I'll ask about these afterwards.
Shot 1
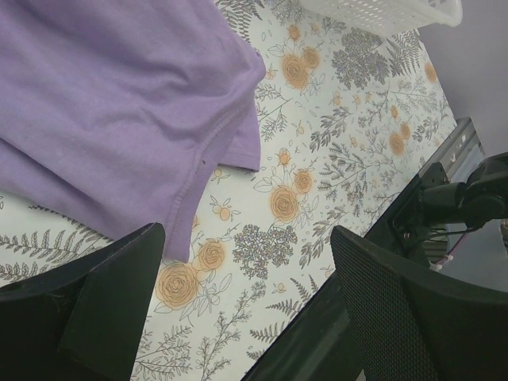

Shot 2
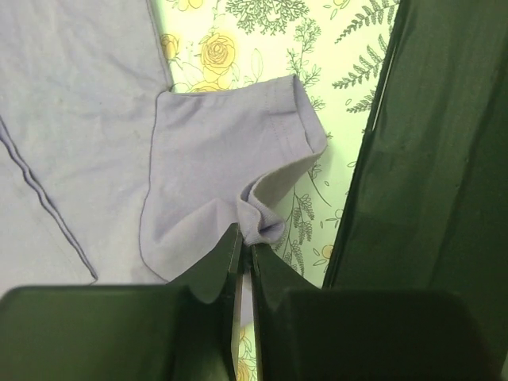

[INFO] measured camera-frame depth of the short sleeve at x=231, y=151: 233 mm.
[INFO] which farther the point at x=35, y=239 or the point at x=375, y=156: The point at x=35, y=239.
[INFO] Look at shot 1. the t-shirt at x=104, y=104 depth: 231 mm.
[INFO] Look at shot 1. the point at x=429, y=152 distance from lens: 553 mm.
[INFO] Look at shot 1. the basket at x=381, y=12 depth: 416 mm.
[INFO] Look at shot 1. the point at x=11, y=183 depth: 218 mm.
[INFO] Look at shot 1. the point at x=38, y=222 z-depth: 225 mm.
